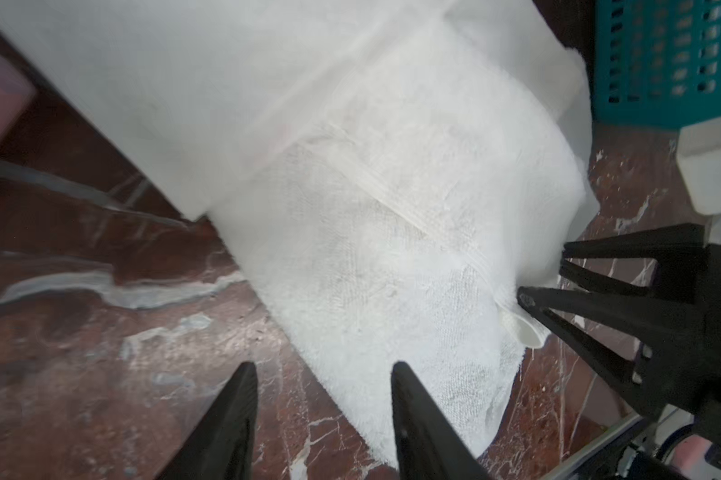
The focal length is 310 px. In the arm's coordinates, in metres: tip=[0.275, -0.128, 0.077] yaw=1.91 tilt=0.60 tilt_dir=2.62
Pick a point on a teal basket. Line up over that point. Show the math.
Teal basket: at (677, 69)
Going straight down, the gripper lands at: (259, 305)
Error right in the image ≈ 0.288 m
Error up in the image ≈ 0.130 m
Image right, in the arm's axes = (cos(yaw), sin(yaw)) = (cos(1.91), sin(1.91)) = (-0.333, 0.943)
Image up, in the arm's axes = (-sin(yaw), cos(yaw)) = (-0.943, -0.333)
Move = error right × image right + error up × image up = 0.288 × (-0.333, 0.943) + 0.130 × (-0.943, -0.333) = (-0.218, 0.228) m
Goal = tip + move = (0.275, -0.128) + (-0.218, 0.228) = (0.057, 0.100) m
Distance to move = √((-0.218)² + 0.228²) = 0.315 m
Lined up before the move (within 0.02 m)? 0.315 ≥ 0.02, so no
